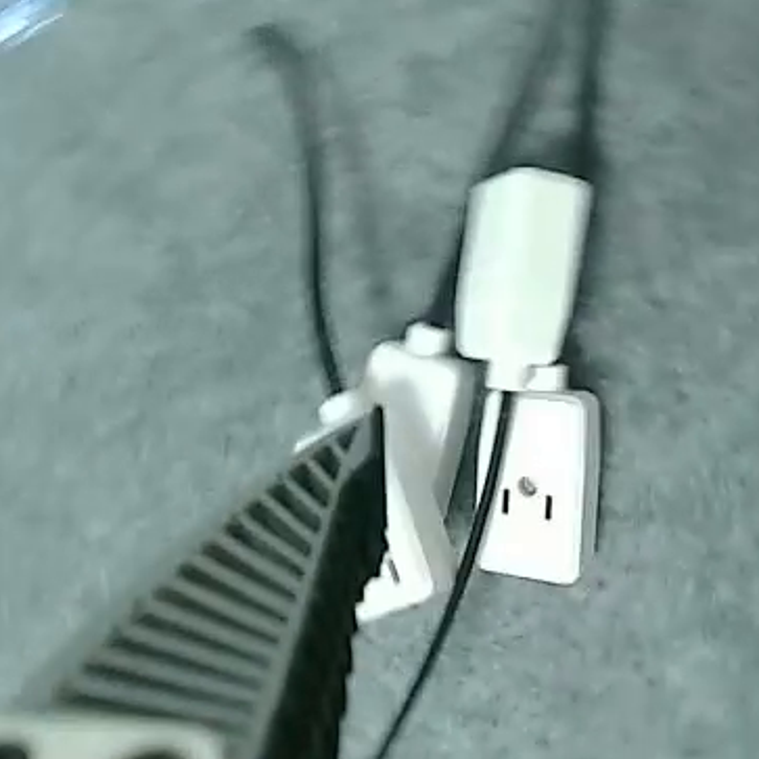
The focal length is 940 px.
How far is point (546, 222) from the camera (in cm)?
23.2
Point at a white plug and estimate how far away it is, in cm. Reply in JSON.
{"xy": [525, 262], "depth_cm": 23.1}
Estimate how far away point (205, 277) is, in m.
0.30
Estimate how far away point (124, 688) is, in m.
0.08
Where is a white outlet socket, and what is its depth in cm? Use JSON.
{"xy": [542, 488], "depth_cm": 23.8}
